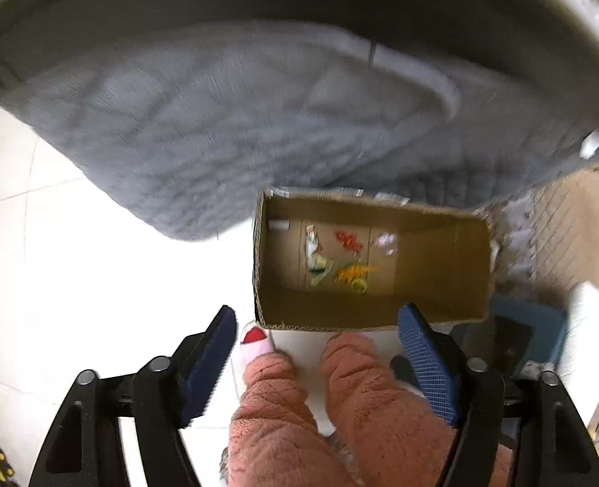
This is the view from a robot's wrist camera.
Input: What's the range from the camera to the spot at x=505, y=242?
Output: That's 0.755 m.
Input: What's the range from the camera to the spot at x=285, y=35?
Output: That's 0.109 m.
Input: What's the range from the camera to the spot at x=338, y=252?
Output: That's 0.743 m.
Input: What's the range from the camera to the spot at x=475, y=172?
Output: That's 0.371 m.
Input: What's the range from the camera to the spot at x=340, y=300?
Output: That's 0.695 m.
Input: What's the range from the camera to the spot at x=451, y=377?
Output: That's 0.065 m.
